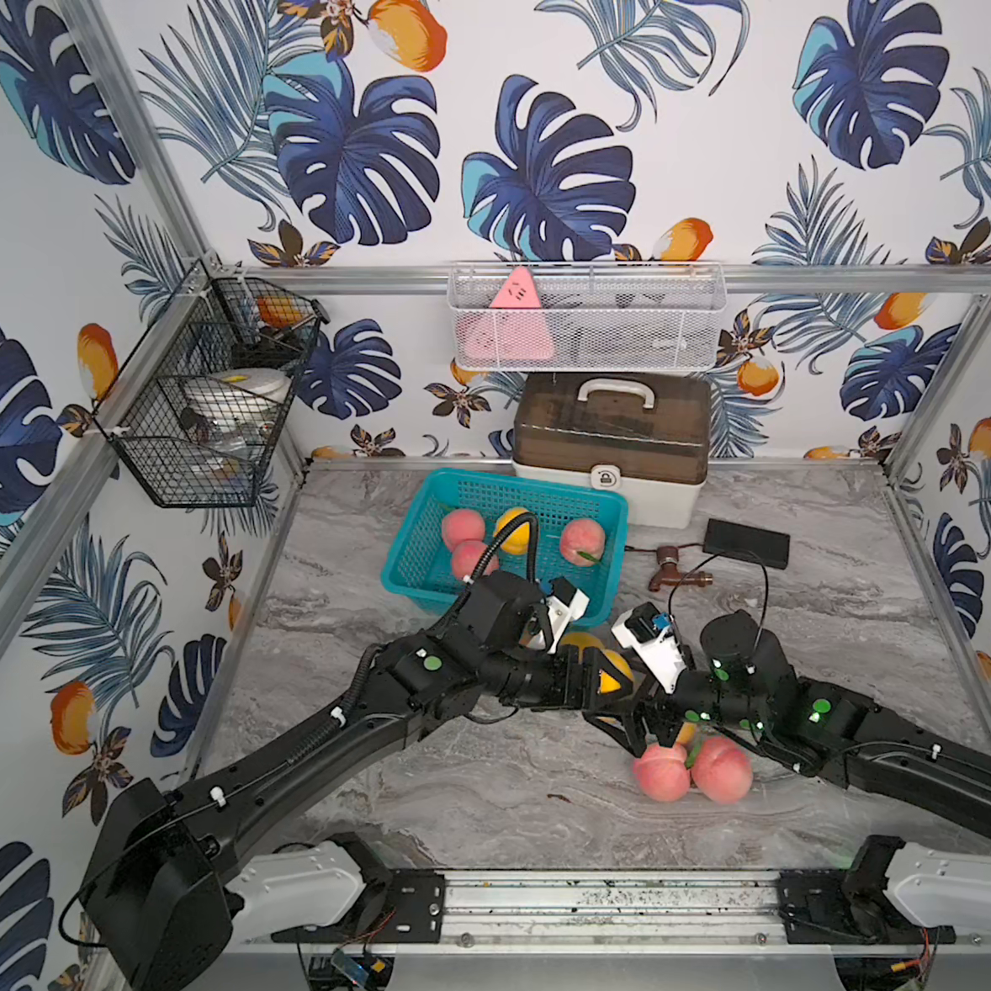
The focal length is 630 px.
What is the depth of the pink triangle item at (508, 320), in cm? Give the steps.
Endpoints: (508, 278), (508, 361)
True size: about 11.6 cm
Apparent size = 361 - 278 = 83 px
Depth = focal length * true size / apparent size = 630 * 11.6 / 83 = 88.0 cm
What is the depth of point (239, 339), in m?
0.997
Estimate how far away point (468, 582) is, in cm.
60.3
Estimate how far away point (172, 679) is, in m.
0.897
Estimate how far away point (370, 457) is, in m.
1.288
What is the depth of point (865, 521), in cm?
115.2
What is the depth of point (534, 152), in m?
0.832
